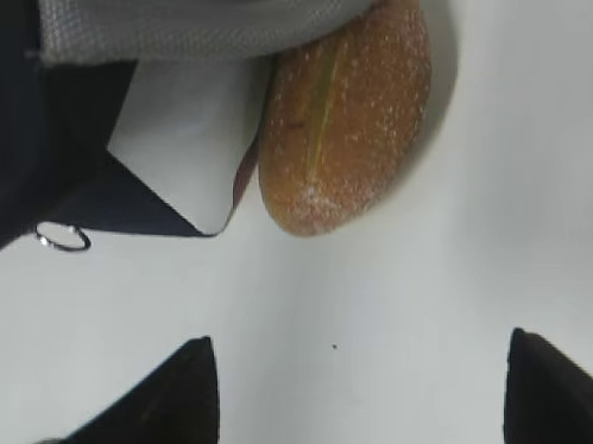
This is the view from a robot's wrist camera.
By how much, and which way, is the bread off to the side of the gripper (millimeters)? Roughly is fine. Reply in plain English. 2 mm to the left, approximately.
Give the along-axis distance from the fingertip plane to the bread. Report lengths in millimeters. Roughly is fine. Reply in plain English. 135 mm from the fingertips.
